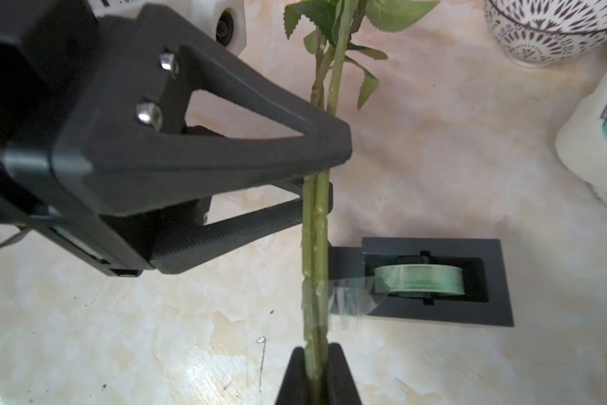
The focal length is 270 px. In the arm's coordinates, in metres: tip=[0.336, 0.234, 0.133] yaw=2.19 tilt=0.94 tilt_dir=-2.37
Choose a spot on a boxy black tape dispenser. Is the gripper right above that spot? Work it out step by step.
Boxy black tape dispenser: at (495, 266)
Spot straight below the gripper: (354, 358)
Offset right in the picture ≈ 0.084 m
Offset up in the picture ≈ 0.042 m
Picture right, in the arm's axes = (cos(yaw), sin(yaw)) = (cos(2.19), sin(2.19)) = (-0.580, 0.814)
Picture up, in the arm's axes = (-sin(yaw), cos(yaw)) = (-0.814, -0.580)
Move = offset right × picture right + offset up × picture up = 0.084 × (-0.580, 0.814) + 0.042 × (-0.814, -0.580) = (-0.083, 0.044) m
New position = tip + move = (0.336, 0.234) + (-0.083, 0.044) = (0.253, 0.278) m
Length of the move = √((-0.083)² + 0.044²) = 0.094 m
Lined up (within 0.02 m)? 0.094 ≥ 0.02, so no
